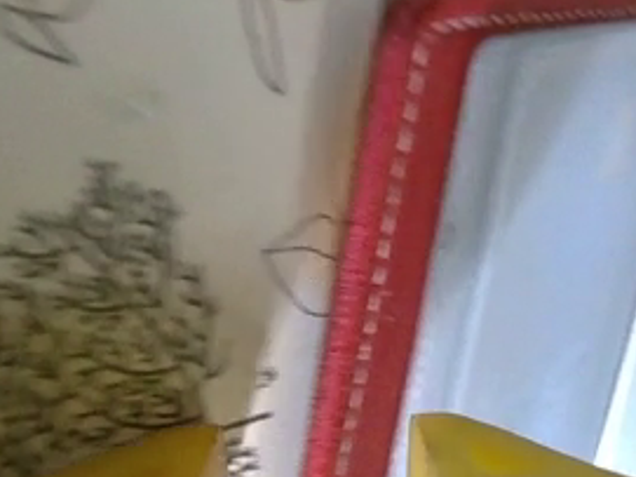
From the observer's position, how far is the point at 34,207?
0.227 feet

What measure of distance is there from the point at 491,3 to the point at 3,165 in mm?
53

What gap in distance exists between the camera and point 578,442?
0.158 m

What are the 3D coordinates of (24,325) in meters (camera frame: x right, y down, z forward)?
(-0.023, 0.007, 0.073)

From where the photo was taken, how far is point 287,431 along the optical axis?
10.6 centimetres

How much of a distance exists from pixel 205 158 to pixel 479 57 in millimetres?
30

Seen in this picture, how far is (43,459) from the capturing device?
3.16 inches

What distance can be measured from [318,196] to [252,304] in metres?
0.013

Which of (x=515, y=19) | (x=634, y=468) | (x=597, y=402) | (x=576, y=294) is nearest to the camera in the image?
(x=515, y=19)

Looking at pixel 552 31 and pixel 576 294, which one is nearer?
pixel 552 31

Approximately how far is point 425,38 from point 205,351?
3.7cm

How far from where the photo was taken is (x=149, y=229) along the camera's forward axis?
7.9cm

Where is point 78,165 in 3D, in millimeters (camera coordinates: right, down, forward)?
(-19, -6, 71)

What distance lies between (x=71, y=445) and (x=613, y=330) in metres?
0.099

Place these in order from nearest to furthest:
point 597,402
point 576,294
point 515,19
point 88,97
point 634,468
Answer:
point 88,97 < point 515,19 < point 576,294 < point 597,402 < point 634,468

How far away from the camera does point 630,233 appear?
14.3 cm

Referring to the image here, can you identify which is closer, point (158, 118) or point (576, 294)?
point (158, 118)

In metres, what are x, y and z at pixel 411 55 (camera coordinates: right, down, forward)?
(0.009, -0.018, 0.087)

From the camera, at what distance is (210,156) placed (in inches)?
3.18

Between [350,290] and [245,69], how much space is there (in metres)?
0.028

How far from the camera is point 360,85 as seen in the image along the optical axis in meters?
0.093

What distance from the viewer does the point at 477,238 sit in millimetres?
105
